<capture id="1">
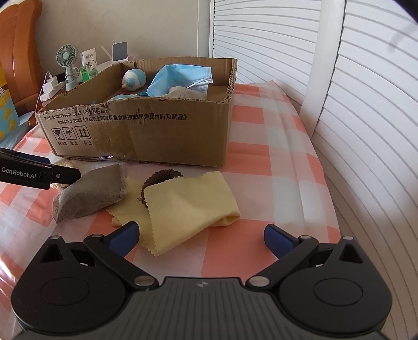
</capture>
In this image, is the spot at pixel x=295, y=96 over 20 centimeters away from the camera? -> yes
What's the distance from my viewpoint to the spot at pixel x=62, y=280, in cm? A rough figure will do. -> 5 centimeters
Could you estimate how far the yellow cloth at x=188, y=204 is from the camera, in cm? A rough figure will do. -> 15 centimeters
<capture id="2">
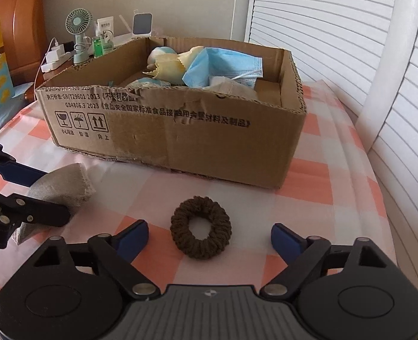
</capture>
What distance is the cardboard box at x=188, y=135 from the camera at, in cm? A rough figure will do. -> 16 centimeters
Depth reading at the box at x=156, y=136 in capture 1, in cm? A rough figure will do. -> 18 centimeters
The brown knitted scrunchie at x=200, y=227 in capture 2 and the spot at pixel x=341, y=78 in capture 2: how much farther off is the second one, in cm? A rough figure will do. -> 20 centimeters
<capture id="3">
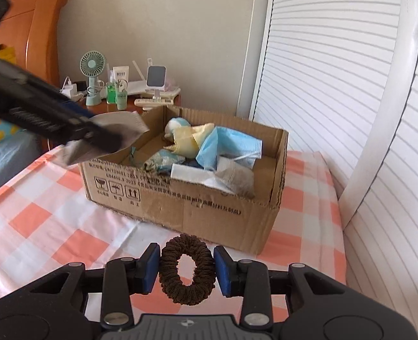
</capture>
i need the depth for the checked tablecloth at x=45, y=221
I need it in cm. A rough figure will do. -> 27 centimeters
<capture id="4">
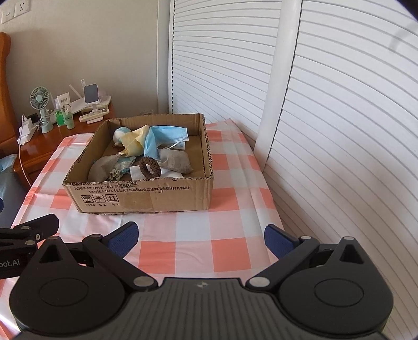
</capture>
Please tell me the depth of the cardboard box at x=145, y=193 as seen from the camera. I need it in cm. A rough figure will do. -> 29 centimeters
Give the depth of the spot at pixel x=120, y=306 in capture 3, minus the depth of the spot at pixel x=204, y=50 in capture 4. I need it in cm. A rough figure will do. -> -58 centimeters
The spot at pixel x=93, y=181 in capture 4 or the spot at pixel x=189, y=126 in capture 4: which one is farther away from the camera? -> the spot at pixel x=189, y=126 in capture 4
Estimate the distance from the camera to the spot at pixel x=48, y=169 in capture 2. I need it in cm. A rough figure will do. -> 20 centimeters
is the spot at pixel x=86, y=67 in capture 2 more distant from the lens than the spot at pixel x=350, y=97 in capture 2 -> no
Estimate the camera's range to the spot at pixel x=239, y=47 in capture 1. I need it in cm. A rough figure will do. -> 56 centimeters
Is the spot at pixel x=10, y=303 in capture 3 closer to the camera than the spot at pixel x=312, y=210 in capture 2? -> yes
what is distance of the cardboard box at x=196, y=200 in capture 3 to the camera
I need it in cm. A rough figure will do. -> 25 centimeters
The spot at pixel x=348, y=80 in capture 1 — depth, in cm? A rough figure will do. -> 20 centimeters
